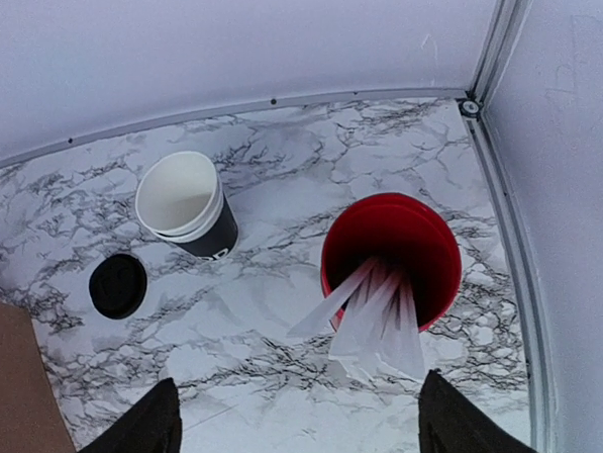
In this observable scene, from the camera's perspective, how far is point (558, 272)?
0.36 meters

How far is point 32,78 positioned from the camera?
0.42m

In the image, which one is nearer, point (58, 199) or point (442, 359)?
point (442, 359)

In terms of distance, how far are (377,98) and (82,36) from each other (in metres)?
0.45

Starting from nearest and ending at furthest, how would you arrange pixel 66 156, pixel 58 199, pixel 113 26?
pixel 113 26 → pixel 58 199 → pixel 66 156

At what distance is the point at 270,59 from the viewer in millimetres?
466

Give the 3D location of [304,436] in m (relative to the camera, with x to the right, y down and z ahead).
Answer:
(0.004, 0.223, 0.325)

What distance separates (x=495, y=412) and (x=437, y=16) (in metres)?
0.50

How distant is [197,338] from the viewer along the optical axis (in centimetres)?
38.2

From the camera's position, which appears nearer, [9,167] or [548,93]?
[548,93]

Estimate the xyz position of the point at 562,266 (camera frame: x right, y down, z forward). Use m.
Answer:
(0.327, 0.051, 0.352)

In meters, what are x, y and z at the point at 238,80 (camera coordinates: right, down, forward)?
(-0.096, -0.224, 0.499)

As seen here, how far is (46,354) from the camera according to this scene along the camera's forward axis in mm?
385

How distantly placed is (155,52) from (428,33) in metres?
0.39

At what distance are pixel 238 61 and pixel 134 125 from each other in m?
0.22

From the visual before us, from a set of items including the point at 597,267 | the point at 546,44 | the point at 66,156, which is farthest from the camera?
the point at 66,156

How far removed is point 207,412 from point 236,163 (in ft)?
1.07

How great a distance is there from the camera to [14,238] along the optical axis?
0.48 m

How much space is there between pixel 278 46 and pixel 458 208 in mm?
328

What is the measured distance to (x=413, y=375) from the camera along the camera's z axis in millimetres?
157

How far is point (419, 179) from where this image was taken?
43.7cm

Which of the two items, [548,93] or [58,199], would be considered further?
[58,199]

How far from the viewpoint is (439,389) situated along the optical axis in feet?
0.27
